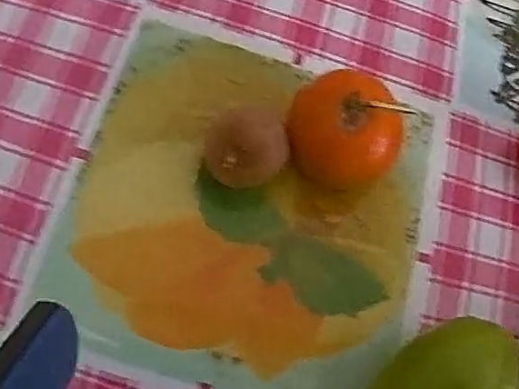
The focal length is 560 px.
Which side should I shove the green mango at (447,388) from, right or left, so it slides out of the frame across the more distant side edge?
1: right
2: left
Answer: 1: right
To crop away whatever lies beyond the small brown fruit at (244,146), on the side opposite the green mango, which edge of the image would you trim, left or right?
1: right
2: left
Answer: 2: left
